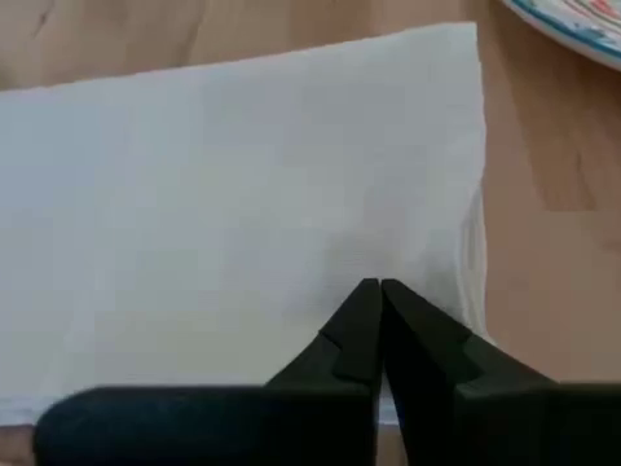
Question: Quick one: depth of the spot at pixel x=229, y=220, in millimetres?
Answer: 136

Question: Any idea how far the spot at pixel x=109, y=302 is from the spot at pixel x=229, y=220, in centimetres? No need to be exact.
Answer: 5

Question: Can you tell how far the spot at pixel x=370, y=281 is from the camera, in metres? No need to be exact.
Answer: 0.10

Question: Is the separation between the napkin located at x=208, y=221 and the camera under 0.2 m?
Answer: Yes.

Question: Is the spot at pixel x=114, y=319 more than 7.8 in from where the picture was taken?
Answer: No.

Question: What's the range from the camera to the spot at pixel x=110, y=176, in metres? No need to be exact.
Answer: 0.15

